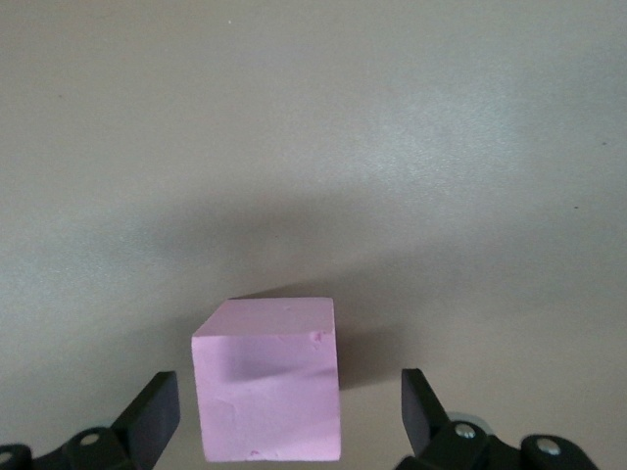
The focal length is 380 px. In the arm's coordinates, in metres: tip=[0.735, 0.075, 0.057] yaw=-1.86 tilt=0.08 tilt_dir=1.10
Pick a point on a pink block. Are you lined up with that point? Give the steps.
Pink block: at (266, 392)
Going straight down, the gripper lands at: (291, 371)
Gap right in the picture ≈ -0.012 m
Gap up in the picture ≈ -0.010 m
Picture right, in the arm's axes = (cos(yaw), sin(yaw)) = (cos(-1.86), sin(-1.86)) = (-0.285, -0.958)
Picture up, in the arm's axes = (-sin(yaw), cos(yaw)) = (0.958, -0.285)
Move = gap right × picture right + gap up × picture up = -0.012 × (-0.285, -0.958) + (-0.010) × (0.958, -0.285) = (-0.006, 0.014) m
Goal = tip + move = (0.735, 0.075) + (-0.006, 0.014) = (0.729, 0.089) m
Length of the move = √((-0.006)² + 0.014²) = 0.015 m
Lined up (within 0.02 m)? 0.015 < 0.02, so yes
